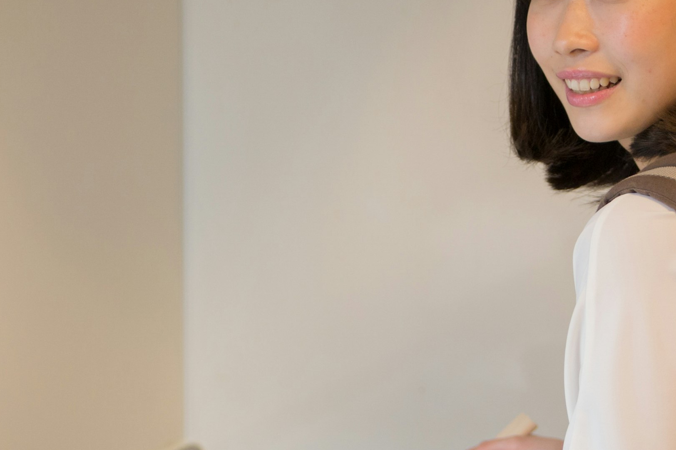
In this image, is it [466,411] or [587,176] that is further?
[466,411]

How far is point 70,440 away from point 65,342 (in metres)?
0.11

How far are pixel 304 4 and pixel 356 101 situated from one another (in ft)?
0.40

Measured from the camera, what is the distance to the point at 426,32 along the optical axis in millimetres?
1526

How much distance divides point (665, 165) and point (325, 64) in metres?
0.82

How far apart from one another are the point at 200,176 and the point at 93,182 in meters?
0.18

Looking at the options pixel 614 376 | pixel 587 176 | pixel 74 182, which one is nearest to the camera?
pixel 614 376

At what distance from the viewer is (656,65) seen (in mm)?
860

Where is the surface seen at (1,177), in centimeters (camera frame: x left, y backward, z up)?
(32, -135, 5)

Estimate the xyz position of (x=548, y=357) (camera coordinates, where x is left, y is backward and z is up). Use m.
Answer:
(-0.23, -1.52, -0.14)

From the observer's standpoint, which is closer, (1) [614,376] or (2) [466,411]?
(1) [614,376]

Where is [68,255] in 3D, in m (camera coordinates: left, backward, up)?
(0.28, -1.46, -0.03)

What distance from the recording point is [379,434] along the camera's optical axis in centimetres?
160

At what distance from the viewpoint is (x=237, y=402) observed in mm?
1661

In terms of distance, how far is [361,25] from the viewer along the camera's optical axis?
5.08 ft

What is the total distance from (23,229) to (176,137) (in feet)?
0.96

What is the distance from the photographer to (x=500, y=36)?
4.88 feet

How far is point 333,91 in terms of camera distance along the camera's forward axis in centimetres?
157

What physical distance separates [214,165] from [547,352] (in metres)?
0.44

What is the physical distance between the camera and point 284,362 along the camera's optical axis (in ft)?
5.36

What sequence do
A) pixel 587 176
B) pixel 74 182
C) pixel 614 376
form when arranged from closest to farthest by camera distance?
pixel 614 376 < pixel 587 176 < pixel 74 182

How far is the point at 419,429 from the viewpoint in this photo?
62.4 inches

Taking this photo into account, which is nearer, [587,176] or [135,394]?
[587,176]
